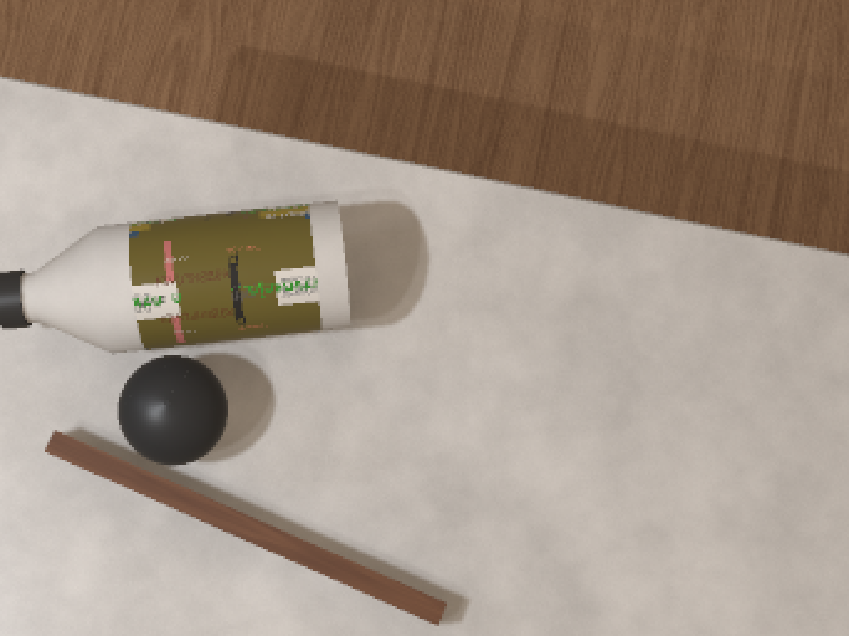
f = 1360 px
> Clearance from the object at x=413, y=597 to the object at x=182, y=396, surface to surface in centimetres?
0.7
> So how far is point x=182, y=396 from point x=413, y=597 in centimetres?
15.6
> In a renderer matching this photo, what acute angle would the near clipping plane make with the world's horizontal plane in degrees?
11
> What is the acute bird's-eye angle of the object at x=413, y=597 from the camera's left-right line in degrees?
23
